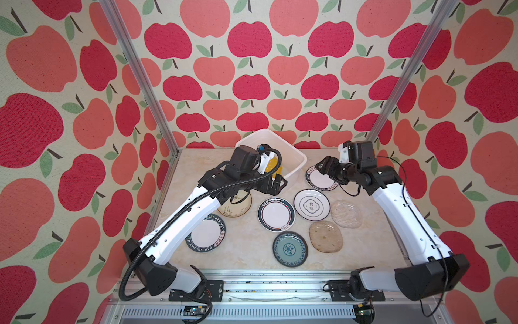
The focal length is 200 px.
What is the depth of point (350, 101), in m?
1.024
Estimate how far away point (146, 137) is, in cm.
96.5
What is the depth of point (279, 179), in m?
0.602
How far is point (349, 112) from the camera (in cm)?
107.4
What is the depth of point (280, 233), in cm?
89.2
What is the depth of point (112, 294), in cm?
75.6
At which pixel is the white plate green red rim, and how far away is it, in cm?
(276, 214), 95.5 cm
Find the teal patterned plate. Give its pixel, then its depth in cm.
(290, 249), 85.3 cm
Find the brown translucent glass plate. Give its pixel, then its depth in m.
(327, 236), 0.889 m
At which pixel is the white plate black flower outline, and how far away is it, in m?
(313, 205), 0.987 m
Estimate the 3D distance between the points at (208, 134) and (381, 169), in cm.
92.8
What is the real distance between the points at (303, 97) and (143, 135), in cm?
81.4
